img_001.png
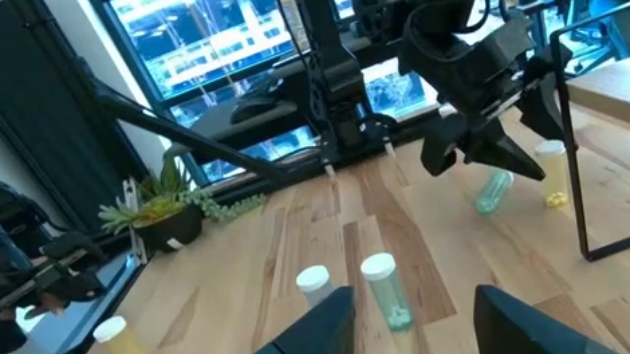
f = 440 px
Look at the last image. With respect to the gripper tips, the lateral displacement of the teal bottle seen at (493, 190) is 0.113 metres right.
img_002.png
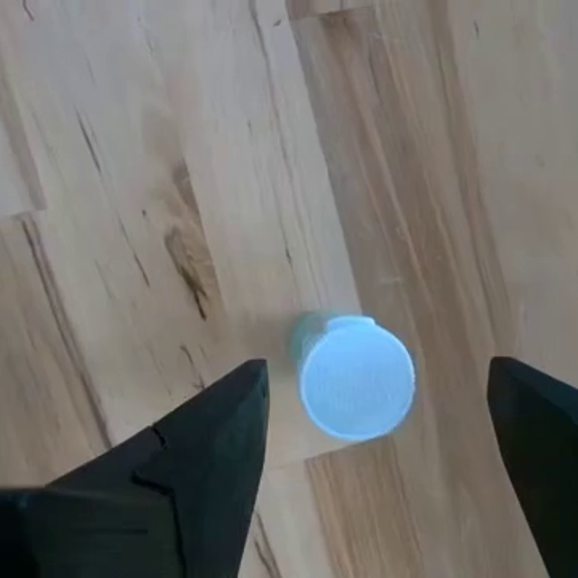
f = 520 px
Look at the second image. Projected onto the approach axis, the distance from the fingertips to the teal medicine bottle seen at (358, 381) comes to 0.006 metres.
